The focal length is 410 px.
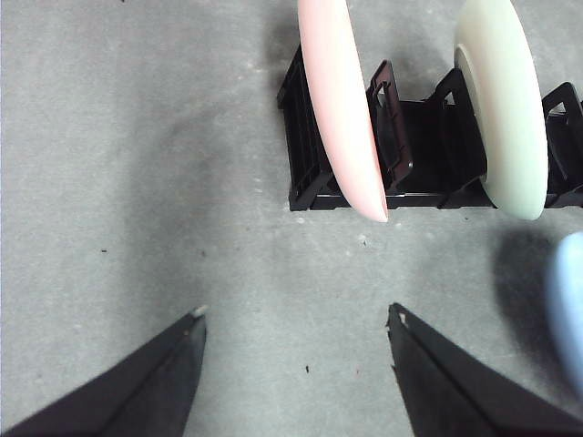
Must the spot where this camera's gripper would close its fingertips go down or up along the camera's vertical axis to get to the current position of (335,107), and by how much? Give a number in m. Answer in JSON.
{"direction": "up", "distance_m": 0.095}

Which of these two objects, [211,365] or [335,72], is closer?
[335,72]

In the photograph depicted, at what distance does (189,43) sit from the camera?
0.397 m

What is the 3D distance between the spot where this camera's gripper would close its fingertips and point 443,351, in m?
0.044

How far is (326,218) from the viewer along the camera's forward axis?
0.378m

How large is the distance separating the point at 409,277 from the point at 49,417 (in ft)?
1.122

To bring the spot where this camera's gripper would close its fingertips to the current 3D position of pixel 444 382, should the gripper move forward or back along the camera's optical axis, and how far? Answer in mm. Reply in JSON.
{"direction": "back", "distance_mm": 40}

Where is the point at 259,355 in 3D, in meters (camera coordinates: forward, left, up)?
(0.320, 0.030, -0.106)

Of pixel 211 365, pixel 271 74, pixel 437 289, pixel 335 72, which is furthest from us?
pixel 271 74

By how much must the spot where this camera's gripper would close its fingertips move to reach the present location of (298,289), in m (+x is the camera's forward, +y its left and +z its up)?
(0.223, 0.001, -0.030)

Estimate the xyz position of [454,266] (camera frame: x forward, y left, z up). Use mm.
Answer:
(398, -149, -45)

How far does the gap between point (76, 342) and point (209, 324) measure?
0.297 ft

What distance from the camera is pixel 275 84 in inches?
16.15

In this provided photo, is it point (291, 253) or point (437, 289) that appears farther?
point (437, 289)

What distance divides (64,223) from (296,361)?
20.6 cm

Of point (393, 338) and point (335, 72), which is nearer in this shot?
point (393, 338)

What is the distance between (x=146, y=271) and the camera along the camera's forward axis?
31.7cm

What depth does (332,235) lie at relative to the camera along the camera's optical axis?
373 mm

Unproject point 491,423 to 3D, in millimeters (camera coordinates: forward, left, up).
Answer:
(68, -32, -34)

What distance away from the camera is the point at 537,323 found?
40.3cm

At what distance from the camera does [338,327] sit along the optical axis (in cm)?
34.6

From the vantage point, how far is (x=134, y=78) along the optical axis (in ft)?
1.204

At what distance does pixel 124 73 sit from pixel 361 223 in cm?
25.1

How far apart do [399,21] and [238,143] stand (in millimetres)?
267

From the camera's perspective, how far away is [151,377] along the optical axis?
8.6 cm

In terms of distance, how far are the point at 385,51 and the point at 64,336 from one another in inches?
16.44

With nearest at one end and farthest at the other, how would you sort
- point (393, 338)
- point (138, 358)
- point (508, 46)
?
point (138, 358), point (393, 338), point (508, 46)
